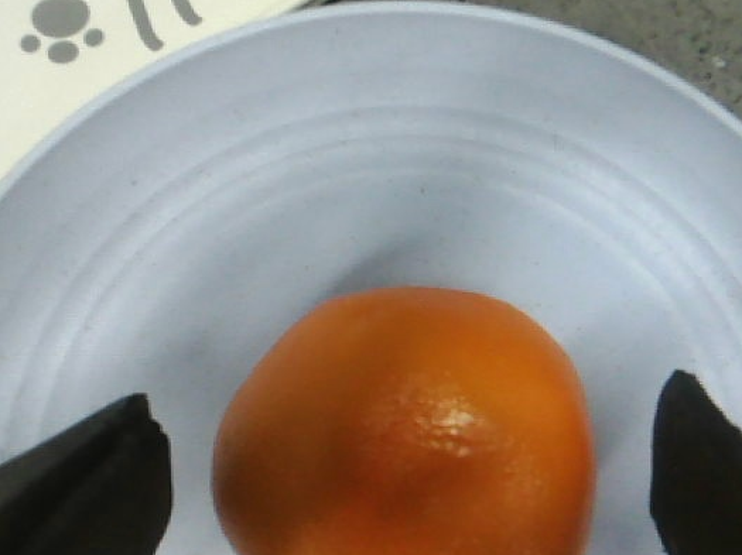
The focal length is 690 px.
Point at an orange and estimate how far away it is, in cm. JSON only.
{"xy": [404, 475], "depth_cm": 11.3}
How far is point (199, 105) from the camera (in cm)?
16.3
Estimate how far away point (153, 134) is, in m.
0.162
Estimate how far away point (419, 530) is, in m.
0.113
